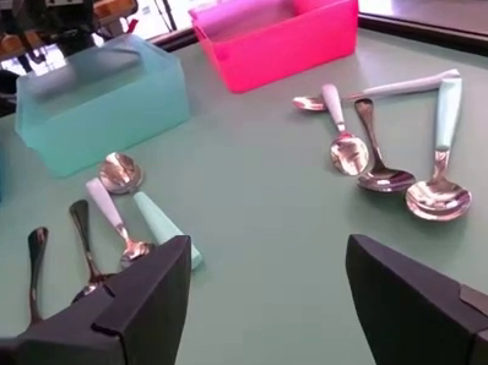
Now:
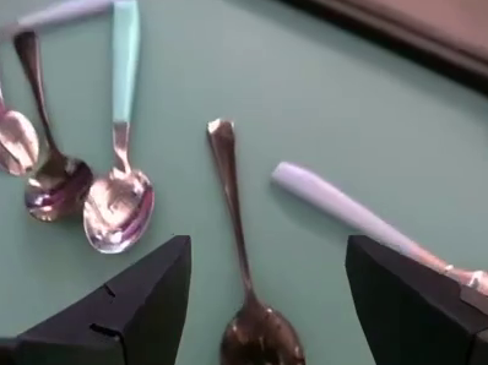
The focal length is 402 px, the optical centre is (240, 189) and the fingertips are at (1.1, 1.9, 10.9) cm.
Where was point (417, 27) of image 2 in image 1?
out of view
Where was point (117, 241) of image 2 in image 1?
[437, 214]
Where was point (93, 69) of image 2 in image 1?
[419, 120]
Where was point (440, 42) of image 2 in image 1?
out of view
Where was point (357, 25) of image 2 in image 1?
out of view
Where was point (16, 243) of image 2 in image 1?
[343, 212]
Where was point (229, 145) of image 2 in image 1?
out of view
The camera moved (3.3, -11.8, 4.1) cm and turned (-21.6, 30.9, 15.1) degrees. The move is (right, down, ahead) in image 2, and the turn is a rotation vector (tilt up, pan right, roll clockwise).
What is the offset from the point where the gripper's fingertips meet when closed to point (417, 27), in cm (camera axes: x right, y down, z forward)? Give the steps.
Same point in image 1: out of view, so can't triangulate
Depth by eye ≈ 27.3 cm
Right of the camera ≈ 12.2 cm
Down from the camera ≈ -11.2 cm
From the fingertips = (right, down, depth) − fingertips = (12.2, -11.2, 27.3) − (1.1, 1.9, 10.9) = (11.1, -13.1, 16.4) cm
Would closing now pinch that exact spot? no
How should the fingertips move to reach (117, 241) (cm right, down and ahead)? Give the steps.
Same point in image 1: (437, 214)
Lens distortion: small
With the camera's turn undone = (437, 214) rotated by (21.6, -30.9, -15.1) degrees = (190, 38)
Parallax in y = 38 − 241 = -203 px
Pixels from centre = 38 − 189 = -151 px
Depth = (focal length × move down − pixels from centre × move ahead) ÷ parallax = (402 × (-11.8) − (-151) × 4.1) ÷ (-203) = (-4743.6 − (-619.1)) ÷ (-203) = -4124.5 ÷ (-203) = 20.3 cm
Right of the camera = (x − centre x) × depth ÷ focal length = (117 − 240) × 20.3 ÷ 402 = -6.2 cm
Down from the camera = (y − centre y) × depth ÷ focal length = (241 − 189) × 20.3 ÷ 402 = 2.6 cm
From the fingertips = (right, down, depth) − fingertips = (-6.2, 2.6, 20.3) − (1.1, 1.9, 10.9) = (-7.3, 0.7, 9.4) cm
Would closing now pinch that exact spot? no
